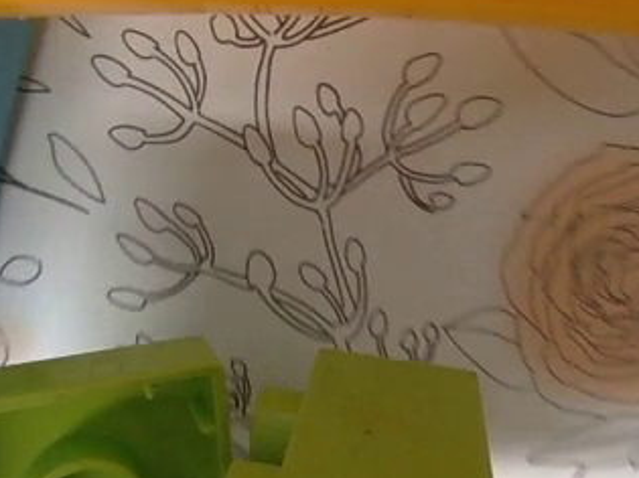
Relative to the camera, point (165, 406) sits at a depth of 91 mm.
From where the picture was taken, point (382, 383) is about 83 mm away.
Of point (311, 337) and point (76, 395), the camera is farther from point (311, 337).
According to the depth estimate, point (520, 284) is 114 mm from the camera.
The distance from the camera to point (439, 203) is 113 mm.
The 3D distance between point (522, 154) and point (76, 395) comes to 67 mm.
